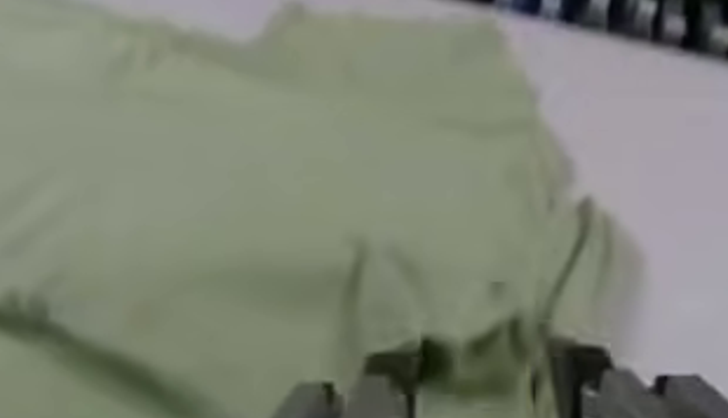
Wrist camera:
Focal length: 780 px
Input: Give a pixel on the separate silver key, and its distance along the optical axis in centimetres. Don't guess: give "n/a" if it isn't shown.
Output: n/a
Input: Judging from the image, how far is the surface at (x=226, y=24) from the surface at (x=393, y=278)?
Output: 28.0 centimetres
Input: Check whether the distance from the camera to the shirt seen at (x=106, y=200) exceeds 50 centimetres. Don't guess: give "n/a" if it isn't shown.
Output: no
